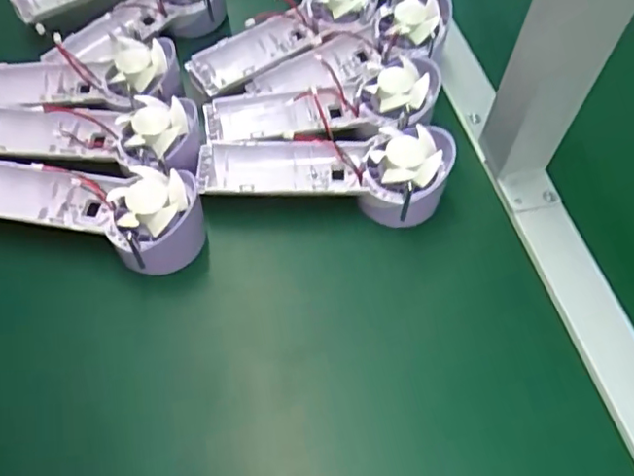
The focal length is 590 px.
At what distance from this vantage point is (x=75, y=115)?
421 millimetres

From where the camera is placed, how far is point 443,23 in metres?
0.47

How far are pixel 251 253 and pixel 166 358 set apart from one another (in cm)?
9.4

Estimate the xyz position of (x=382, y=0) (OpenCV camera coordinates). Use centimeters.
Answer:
(5.6, -20.3, 49.8)

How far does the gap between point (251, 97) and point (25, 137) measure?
16.5cm

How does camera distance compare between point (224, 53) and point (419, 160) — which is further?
point (224, 53)

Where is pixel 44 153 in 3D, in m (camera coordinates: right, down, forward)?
(-0.190, -0.059, 0.407)

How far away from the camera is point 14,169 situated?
39.9cm

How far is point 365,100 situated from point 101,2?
0.803ft

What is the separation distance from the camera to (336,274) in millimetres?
415

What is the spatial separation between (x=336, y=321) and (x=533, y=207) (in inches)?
6.56

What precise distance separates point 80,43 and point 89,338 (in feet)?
0.82

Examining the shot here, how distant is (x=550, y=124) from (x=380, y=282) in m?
0.16

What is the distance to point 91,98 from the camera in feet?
1.44

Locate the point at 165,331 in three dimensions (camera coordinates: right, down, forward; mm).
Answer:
(-105, 65, 410)

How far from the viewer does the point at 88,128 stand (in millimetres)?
420

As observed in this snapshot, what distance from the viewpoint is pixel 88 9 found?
1.598ft

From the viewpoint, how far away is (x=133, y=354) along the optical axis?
0.41 metres

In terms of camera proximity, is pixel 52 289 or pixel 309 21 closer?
pixel 52 289

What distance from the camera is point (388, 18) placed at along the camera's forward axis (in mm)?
482

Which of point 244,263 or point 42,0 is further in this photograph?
point 42,0
